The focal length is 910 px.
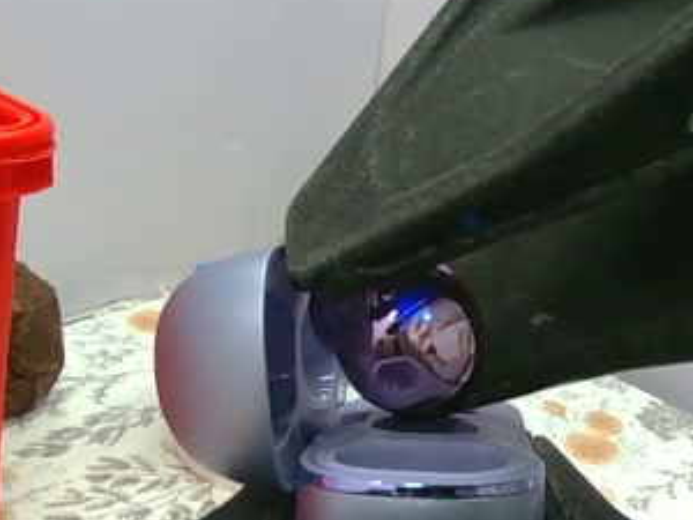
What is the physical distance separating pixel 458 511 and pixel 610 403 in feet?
2.11

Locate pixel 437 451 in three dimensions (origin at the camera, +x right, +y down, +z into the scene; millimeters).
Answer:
(9, 20, 92)

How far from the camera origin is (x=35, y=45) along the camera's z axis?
677mm

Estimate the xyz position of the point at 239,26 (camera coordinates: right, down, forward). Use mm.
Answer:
(-87, -192, 784)

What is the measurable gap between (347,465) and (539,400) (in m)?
0.62

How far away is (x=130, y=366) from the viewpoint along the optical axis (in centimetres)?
66.9

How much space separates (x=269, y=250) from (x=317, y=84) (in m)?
0.79

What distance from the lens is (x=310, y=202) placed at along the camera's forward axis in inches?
3.97

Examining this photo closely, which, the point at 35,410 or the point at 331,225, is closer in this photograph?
the point at 331,225

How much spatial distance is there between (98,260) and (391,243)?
0.71 meters

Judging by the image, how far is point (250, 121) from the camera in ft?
2.71

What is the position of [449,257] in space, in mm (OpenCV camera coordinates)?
(11, 0, 95)

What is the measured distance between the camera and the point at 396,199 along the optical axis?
0.09 meters

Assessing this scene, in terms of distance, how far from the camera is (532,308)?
11.3 centimetres

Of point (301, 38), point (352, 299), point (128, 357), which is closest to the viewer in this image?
point (352, 299)

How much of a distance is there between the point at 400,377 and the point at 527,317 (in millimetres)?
20

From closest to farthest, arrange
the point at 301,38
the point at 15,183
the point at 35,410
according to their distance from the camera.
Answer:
the point at 15,183, the point at 35,410, the point at 301,38

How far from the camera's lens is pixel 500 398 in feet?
0.38

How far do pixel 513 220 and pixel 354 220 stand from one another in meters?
0.02

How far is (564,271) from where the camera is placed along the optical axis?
0.374 ft

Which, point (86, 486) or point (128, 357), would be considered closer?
point (86, 486)

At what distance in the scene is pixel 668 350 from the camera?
0.11m

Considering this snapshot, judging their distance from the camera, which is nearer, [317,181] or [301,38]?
[317,181]
